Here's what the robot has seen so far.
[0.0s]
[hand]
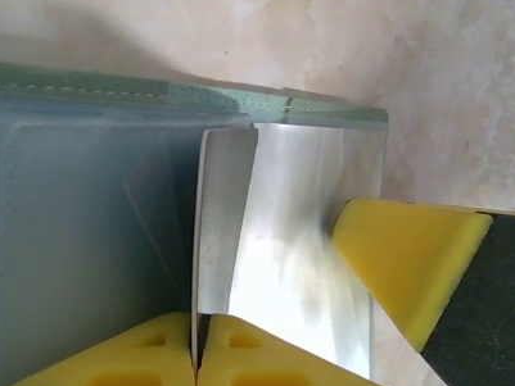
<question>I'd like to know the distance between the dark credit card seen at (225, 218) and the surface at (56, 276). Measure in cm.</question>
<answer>Going straight from the dark credit card seen at (225, 218) to the surface at (56, 276) covers 4.2 centimetres.</answer>
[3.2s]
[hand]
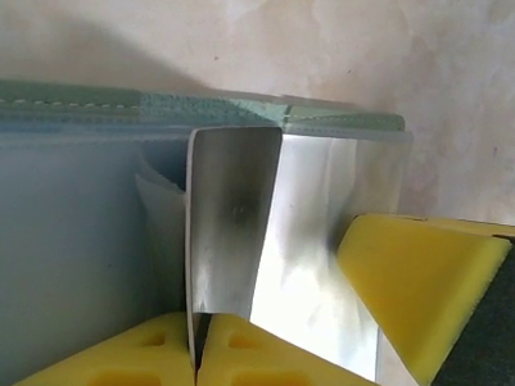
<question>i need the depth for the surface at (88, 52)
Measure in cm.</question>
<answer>The surface at (88, 52) has a depth from the camera of 8.2 centimetres.</answer>
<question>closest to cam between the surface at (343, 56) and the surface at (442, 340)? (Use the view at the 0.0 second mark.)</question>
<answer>In the depth comparison of the surface at (343, 56) and the surface at (442, 340), the closer one is the surface at (442, 340).</answer>
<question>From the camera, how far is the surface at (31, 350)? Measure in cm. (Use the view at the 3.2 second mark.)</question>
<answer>The camera is separated from the surface at (31, 350) by 7.7 centimetres.</answer>
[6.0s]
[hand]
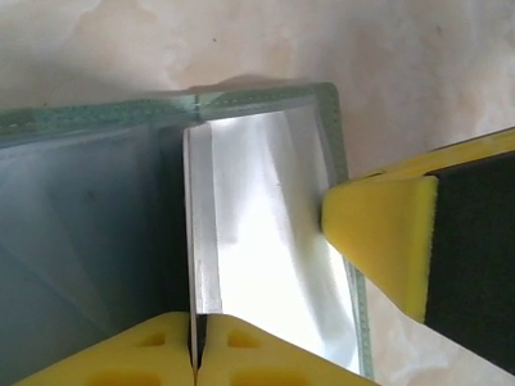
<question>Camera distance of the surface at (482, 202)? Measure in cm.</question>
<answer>The surface at (482, 202) lies at roughly 11.5 centimetres from the camera.</answer>
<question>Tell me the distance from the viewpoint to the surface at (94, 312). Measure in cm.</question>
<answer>The surface at (94, 312) is at a depth of 10.2 centimetres.</answer>
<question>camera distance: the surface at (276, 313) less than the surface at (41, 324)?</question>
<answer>no</answer>
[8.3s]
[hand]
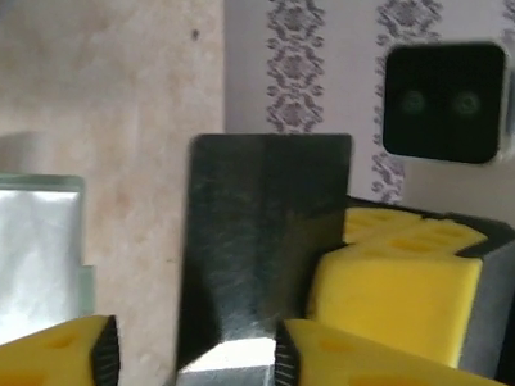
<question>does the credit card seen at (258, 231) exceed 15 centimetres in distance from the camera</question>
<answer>no</answer>
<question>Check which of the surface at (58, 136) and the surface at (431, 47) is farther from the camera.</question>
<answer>Measured from the camera, the farther of the surface at (58, 136) and the surface at (431, 47) is the surface at (58, 136).</answer>
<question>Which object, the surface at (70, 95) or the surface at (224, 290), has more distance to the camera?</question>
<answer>Ranking the surface at (70, 95) and the surface at (224, 290) by depth, the farther comes out as the surface at (70, 95).</answer>
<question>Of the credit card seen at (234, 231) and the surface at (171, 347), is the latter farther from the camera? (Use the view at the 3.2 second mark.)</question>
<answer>no</answer>
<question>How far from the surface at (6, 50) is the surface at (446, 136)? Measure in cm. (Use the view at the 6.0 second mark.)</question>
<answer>The distance of the surface at (446, 136) from the surface at (6, 50) is about 18.5 centimetres.</answer>
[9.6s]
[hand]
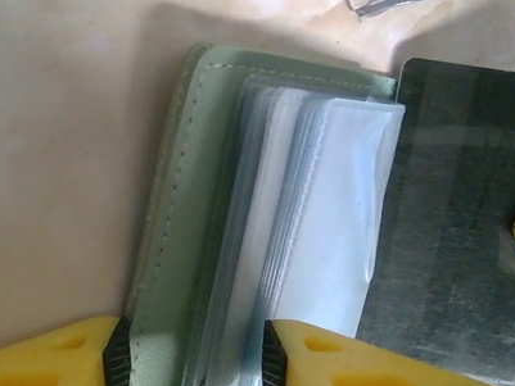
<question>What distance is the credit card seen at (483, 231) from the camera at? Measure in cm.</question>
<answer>The distance between the lens and the credit card seen at (483, 231) is 14.0 centimetres.</answer>
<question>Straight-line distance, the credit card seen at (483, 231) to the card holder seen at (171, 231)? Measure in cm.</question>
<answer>From the credit card seen at (483, 231) to the card holder seen at (171, 231) it is 8.9 centimetres.</answer>
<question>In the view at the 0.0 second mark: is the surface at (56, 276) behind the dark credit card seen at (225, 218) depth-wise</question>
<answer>no</answer>
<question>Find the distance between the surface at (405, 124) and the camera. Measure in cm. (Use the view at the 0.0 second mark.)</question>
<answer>From the look of it, the surface at (405, 124) is 19.5 centimetres from the camera.</answer>
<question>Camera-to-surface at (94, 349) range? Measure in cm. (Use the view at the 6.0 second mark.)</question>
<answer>From the lens, the surface at (94, 349) is about 7.6 centimetres away.</answer>
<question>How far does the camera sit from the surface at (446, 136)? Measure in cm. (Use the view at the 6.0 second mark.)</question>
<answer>The depth of the surface at (446, 136) is 22.5 centimetres.</answer>
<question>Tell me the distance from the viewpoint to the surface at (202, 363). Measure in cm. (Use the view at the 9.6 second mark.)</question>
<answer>The z-distance from the camera to the surface at (202, 363) is 9.9 centimetres.</answer>
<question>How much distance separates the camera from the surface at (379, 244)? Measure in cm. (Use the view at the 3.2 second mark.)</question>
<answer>The range from the camera to the surface at (379, 244) is 13.0 centimetres.</answer>
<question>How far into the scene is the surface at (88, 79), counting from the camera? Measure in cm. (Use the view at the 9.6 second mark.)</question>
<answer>The surface at (88, 79) has a depth from the camera of 7.5 centimetres.</answer>
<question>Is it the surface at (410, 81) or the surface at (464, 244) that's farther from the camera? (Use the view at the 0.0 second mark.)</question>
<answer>Of the surface at (410, 81) and the surface at (464, 244), the one farther from the camera is the surface at (410, 81).</answer>
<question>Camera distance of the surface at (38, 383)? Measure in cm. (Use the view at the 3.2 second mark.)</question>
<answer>From the look of it, the surface at (38, 383) is 6.4 centimetres from the camera.</answer>
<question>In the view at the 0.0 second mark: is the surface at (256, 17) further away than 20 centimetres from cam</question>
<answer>no</answer>
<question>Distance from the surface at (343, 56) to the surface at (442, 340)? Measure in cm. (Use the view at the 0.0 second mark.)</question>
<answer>From the surface at (442, 340) to the surface at (343, 56) it is 8.1 centimetres.</answer>
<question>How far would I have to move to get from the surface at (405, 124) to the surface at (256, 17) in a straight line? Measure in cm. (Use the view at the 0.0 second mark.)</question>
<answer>The direct distance between the surface at (405, 124) and the surface at (256, 17) works out to 9.6 centimetres.</answer>
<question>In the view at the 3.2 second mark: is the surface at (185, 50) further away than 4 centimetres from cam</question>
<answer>yes</answer>
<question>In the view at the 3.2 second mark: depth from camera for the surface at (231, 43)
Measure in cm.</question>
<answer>The surface at (231, 43) lies at roughly 10.6 centimetres from the camera.</answer>
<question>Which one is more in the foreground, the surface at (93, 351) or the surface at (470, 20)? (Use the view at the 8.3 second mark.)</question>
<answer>Of the surface at (93, 351) and the surface at (470, 20), the shallower in depth is the surface at (93, 351).</answer>
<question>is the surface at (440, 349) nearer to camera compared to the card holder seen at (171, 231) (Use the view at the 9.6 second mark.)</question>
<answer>no</answer>
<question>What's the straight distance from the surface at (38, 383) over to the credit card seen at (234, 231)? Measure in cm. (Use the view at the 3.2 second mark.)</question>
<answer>The segment joining the surface at (38, 383) and the credit card seen at (234, 231) has a length of 5.3 centimetres.</answer>
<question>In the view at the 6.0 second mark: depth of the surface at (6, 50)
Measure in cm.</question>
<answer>Looking through the camera, the surface at (6, 50) is about 9.0 centimetres away.</answer>
